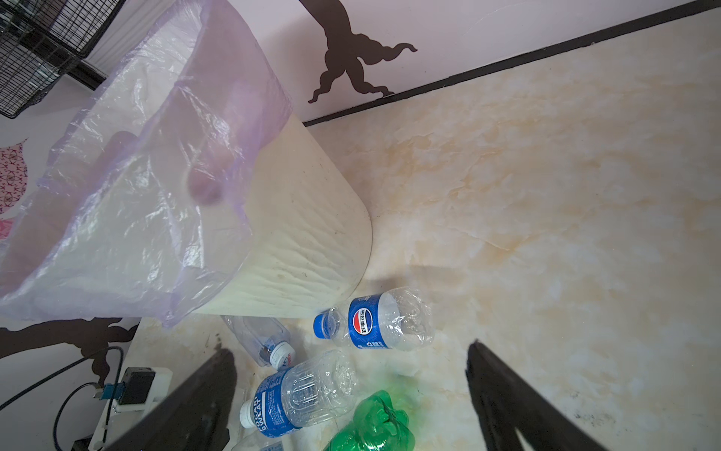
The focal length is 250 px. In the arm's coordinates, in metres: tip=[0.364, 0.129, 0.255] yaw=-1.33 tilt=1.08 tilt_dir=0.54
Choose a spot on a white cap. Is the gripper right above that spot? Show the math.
White cap: pixel (284, 353)
Spot straight below the gripper: (455, 368)
Error right in the picture ≈ -0.214 m
Error up in the picture ≈ 0.022 m
Picture right, in the arm's axes = (cos(yaw), sin(yaw)) = (cos(-1.33), sin(-1.33)) = (0.238, -0.971)
Picture up, in the arm's axes = (-sin(yaw), cos(yaw)) = (0.971, 0.238)
Move = error right * picture right + error up * picture up = -0.214 * (0.238, -0.971) + 0.022 * (0.971, 0.238) = (-0.030, 0.213) m
New position = tip + move = (0.364, 0.129) + (-0.030, 0.213) = (0.334, 0.342) m
Length of the move = sqrt((-0.030)^2 + 0.213^2) = 0.215 m
Lined up (within 0.02 m)? 0.215 >= 0.02, so no
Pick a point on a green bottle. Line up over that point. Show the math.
Green bottle: pixel (376, 431)
Spot straight below the gripper: (455, 368)
Error right in the picture ≈ -0.075 m
Error up in the picture ≈ -0.049 m
Picture right, in the arm's axes = (cos(yaw), sin(yaw)) = (cos(-1.33), sin(-1.33)) = (0.238, -0.971)
Picture up, in the arm's axes = (-sin(yaw), cos(yaw)) = (0.971, 0.238)
Move = error right * picture right + error up * picture up = -0.075 * (0.238, -0.971) + (-0.049) * (0.971, 0.238) = (-0.065, 0.061) m
New position = tip + move = (0.364, 0.129) + (-0.065, 0.061) = (0.299, 0.190) m
Length of the move = sqrt((-0.065)^2 + 0.061^2) = 0.089 m
Lined up before moving (within 0.02 m)? 0.089 >= 0.02, so no
